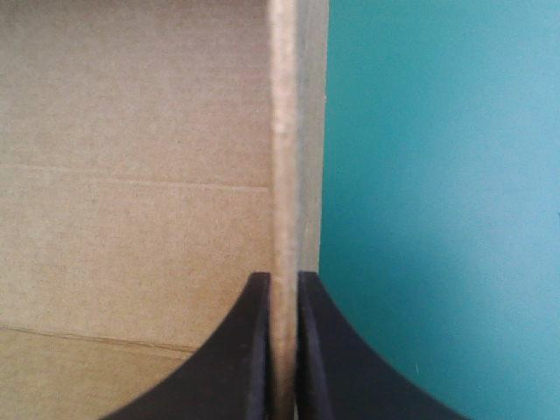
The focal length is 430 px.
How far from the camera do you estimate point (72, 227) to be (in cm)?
17.6

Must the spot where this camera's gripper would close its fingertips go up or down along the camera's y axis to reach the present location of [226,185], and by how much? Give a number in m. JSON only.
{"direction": "up", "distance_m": 0.034}

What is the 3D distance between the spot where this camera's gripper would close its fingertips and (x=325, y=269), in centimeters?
27.5

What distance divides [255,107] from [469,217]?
0.26 m

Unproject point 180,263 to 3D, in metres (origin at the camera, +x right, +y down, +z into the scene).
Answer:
(-0.040, 0.030, 0.174)

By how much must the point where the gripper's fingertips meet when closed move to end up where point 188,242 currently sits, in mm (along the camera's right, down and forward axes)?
(-37, -11, 50)

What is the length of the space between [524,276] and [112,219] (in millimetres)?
294

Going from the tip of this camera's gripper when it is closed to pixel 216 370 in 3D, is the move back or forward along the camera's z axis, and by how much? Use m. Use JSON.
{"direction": "back", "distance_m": 0.050}

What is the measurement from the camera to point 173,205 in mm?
169

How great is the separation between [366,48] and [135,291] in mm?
359

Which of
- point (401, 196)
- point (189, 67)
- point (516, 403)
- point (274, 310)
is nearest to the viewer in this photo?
point (274, 310)

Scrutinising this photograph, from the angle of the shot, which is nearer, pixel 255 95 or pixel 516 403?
pixel 255 95

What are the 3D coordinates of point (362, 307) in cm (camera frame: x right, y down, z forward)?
(7.1, 10.0, 36.8)

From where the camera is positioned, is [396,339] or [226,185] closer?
[226,185]

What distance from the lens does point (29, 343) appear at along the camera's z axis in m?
0.19

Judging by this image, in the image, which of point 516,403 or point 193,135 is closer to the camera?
point 193,135

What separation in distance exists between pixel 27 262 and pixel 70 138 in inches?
2.26

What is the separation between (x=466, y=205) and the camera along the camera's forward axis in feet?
1.17

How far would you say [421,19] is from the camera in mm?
430

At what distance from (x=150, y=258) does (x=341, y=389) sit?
0.12m

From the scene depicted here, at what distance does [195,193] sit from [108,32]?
0.218 ft

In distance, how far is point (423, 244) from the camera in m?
0.36

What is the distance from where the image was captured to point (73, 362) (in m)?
0.18

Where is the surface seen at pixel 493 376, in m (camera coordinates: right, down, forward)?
(0.154, 0.134, 0.312)

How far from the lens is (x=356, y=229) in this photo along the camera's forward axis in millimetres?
391

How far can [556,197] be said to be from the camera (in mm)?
330

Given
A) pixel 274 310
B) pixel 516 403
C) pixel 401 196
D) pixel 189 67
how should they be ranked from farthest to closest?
1. pixel 401 196
2. pixel 516 403
3. pixel 189 67
4. pixel 274 310
